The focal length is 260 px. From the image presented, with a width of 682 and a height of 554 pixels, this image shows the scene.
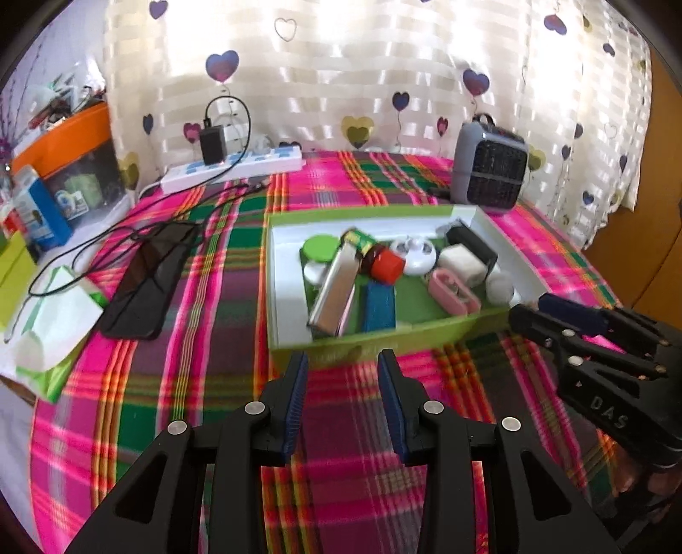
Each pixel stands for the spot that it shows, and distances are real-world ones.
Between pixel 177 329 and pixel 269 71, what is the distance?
448mm

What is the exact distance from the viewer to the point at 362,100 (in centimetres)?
41.3

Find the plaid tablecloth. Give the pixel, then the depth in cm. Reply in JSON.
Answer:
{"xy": [205, 298], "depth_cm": 20.9}

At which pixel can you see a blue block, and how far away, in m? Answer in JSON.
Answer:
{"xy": [377, 307], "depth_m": 0.188}

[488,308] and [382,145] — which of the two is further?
[382,145]

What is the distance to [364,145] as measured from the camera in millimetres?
489

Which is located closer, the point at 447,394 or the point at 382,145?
the point at 447,394

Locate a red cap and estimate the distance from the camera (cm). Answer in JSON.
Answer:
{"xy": [386, 264], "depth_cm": 20.4}

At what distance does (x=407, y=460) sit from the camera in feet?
0.21

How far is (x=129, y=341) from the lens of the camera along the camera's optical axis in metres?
0.17

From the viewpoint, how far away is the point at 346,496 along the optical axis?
0.375 feet

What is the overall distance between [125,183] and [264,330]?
42.7 cm

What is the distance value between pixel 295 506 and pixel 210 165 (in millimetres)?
473

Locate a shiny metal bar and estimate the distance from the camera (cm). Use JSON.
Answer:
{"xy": [335, 294], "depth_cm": 17.9}

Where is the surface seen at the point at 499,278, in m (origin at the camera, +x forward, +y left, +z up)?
(0.204, -0.143, 0.010)

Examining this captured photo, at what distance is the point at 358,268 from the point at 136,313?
203 mm

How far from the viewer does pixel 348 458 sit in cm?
13.1

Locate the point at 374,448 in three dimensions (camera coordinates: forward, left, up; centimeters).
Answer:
(13.5, -2.0, -9.5)

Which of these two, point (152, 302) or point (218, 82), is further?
point (218, 82)

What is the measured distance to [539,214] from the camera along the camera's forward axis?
0.38m

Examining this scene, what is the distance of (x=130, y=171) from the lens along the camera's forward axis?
32.3cm

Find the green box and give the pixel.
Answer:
[384,343]
